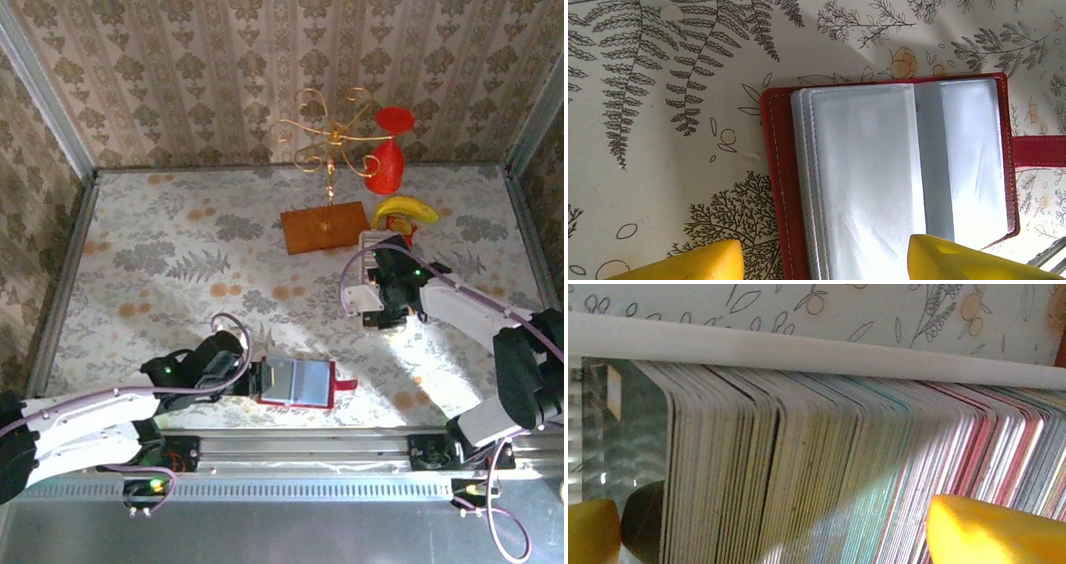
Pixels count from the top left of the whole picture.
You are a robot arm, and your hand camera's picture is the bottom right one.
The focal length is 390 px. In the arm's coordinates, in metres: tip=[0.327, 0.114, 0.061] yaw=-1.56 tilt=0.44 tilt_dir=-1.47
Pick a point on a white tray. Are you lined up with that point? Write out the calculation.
White tray: at (748, 352)
Going straight down, the gripper lands at: (775, 515)
Gap right in the picture ≈ -0.002 m
Gap up in the picture ≈ 0.038 m
Picture right, in the arm's axes = (cos(yaw), sin(yaw)) = (cos(-1.56), sin(-1.56)) = (0.011, -1.000)
Picture up, in the arm's axes = (-sin(yaw), cos(yaw)) = (1.000, 0.011)
Move = gap right * picture right + gap up * picture up = -0.002 * (0.011, -1.000) + 0.038 * (1.000, 0.011) = (0.038, 0.002) m
New position = tip + move = (0.327, 0.114) + (0.038, 0.002) = (0.365, 0.116) m
Distance to move = sqrt(0.038^2 + 0.002^2) = 0.038 m
Lined up (within 0.02 m)? 0.038 >= 0.02, so no
